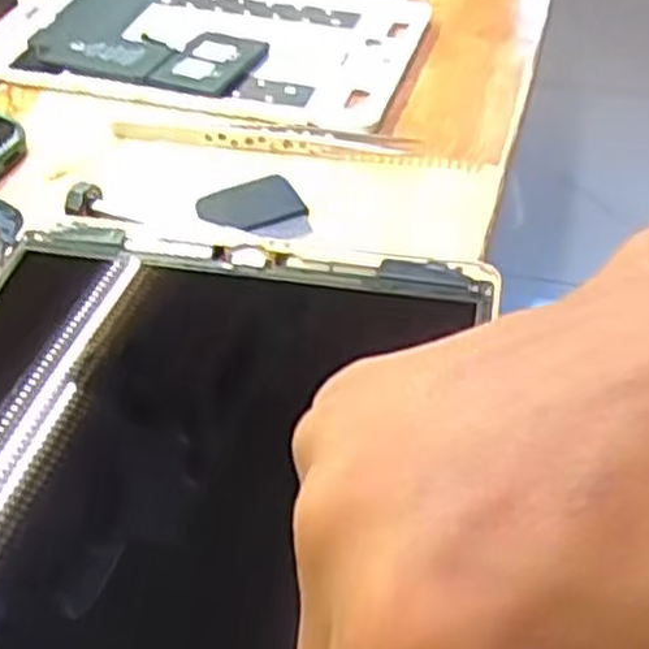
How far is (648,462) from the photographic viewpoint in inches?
5.65

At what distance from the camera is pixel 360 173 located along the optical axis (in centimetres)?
40.0

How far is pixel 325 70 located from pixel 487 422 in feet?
1.05

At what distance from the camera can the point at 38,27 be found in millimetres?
470

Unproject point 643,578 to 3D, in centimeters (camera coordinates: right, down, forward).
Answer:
(4.5, 3.6, 13.5)

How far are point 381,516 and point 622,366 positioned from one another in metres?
0.05

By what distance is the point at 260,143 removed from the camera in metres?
0.39

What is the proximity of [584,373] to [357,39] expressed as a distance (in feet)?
1.11

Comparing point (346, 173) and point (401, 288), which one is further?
point (346, 173)

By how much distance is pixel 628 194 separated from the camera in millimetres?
1803

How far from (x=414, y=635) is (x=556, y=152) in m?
1.77

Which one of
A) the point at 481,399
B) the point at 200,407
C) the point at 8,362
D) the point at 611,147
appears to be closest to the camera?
the point at 481,399

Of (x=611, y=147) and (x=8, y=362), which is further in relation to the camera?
(x=611, y=147)

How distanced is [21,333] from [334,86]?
236 mm

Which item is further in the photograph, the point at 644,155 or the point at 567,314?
the point at 644,155

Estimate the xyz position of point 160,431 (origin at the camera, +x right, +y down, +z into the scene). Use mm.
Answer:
(-132, 86, 758)

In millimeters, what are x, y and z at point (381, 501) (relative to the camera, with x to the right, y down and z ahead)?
(9, 27, 142)

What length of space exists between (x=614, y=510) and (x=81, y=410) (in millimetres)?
509

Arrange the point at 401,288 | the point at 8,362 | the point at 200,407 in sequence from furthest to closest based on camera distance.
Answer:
the point at 200,407 → the point at 8,362 → the point at 401,288

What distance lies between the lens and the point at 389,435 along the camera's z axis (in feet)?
0.50

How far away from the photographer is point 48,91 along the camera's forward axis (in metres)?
0.43

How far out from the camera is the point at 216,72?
1.396 feet

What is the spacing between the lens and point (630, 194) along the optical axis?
1.80 meters
